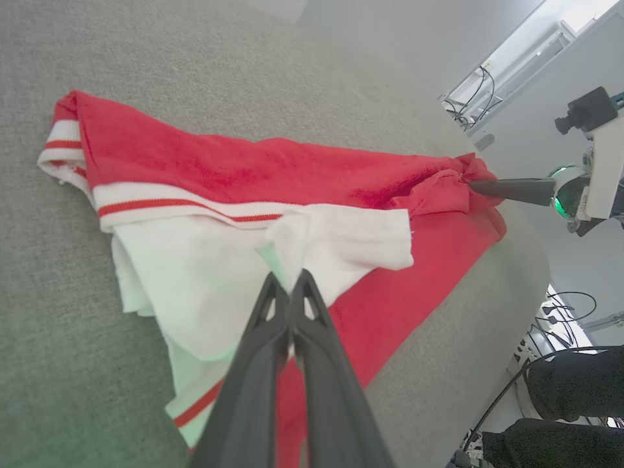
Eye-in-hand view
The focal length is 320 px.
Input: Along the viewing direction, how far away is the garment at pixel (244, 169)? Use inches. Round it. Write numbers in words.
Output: seven inches
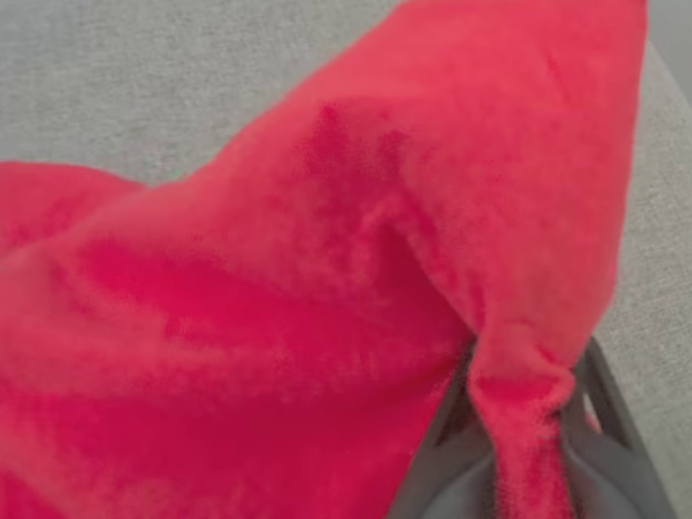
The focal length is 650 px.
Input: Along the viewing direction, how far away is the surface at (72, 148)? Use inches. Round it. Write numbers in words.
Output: ten inches
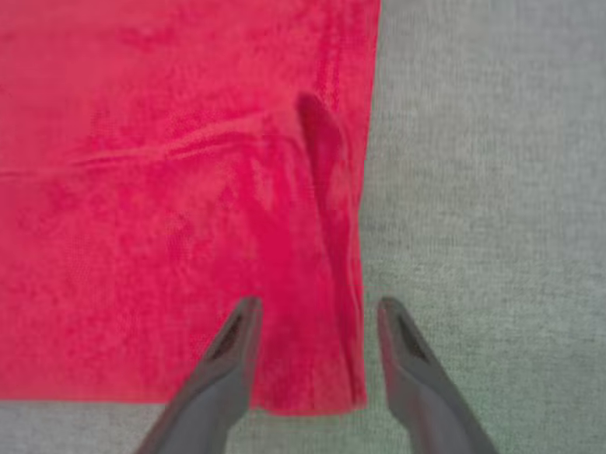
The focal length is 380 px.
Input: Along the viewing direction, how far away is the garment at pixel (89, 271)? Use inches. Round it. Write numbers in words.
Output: five inches
